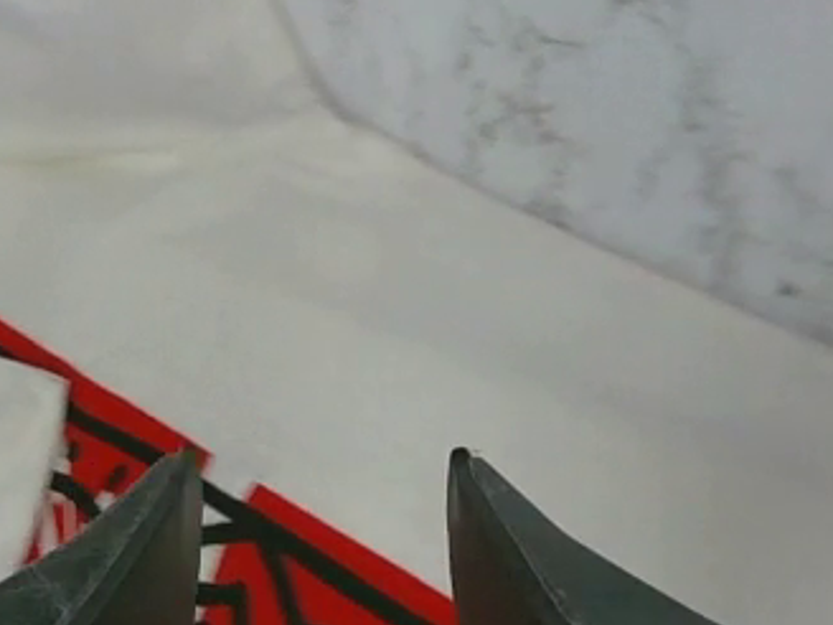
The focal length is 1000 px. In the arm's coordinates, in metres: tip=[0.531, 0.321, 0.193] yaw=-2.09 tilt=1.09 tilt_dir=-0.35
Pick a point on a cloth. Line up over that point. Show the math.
Cloth: pixel (69, 161)
Spot straight below the gripper: (500, 512)
Offset right in the image ≈ -0.161 m
Offset up in the image ≈ 0.138 m
Image right, in the arm's axes = (cos(yaw), sin(yaw)) = (cos(-2.09), sin(-2.09)) = (-0.496, -0.868)
Image up, in the arm's axes = (-sin(yaw), cos(yaw)) = (0.868, -0.496)
Move = offset right × image right + offset up × image up = -0.161 × (-0.496, -0.868) + 0.138 × (0.868, -0.496) = (0.200, 0.071) m
New position = tip + move = (0.531, 0.321) + (0.200, 0.071) = (0.731, 0.392) m
Length of the move = √(0.200² + 0.071²) = 0.212 m
Lined up already (within 0.02 m)? 0.212 ≥ 0.02, so no
